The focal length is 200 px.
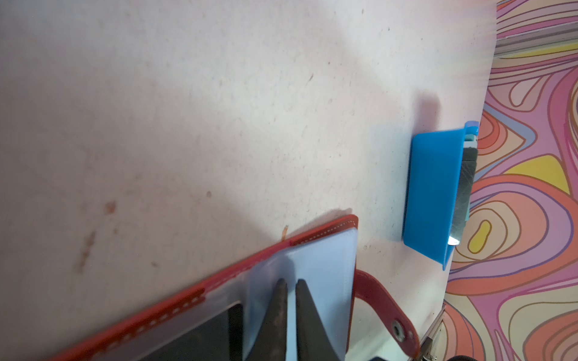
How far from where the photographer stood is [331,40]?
98 millimetres

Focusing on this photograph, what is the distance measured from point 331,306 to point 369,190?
0.258ft

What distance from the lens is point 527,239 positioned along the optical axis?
0.51 metres

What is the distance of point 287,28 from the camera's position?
0.08 meters

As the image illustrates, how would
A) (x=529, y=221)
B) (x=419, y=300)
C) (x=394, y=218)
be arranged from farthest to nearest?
(x=529, y=221) → (x=419, y=300) → (x=394, y=218)

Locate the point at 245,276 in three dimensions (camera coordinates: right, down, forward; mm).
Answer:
(-18, 37, 84)

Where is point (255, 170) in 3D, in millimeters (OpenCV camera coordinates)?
(-13, -4, 81)

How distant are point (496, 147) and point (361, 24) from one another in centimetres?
72.7

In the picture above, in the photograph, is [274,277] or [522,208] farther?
[522,208]

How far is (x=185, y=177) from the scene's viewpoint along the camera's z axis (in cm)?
6.5

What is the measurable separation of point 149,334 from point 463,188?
25.8 cm

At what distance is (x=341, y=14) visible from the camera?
10.0 cm

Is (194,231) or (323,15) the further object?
(323,15)

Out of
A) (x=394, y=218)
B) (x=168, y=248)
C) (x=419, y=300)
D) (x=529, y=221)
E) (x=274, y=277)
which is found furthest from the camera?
(x=529, y=221)

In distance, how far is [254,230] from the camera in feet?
0.28

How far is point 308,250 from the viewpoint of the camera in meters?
0.11

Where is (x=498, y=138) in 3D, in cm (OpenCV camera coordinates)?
(60.5, -11.4, 57.8)

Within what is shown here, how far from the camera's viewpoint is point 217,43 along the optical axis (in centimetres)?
6.4

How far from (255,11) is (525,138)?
804mm

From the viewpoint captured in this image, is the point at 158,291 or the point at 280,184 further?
the point at 280,184

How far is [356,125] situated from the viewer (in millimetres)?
125

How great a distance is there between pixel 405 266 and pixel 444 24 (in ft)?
0.86

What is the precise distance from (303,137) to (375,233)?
0.12 m
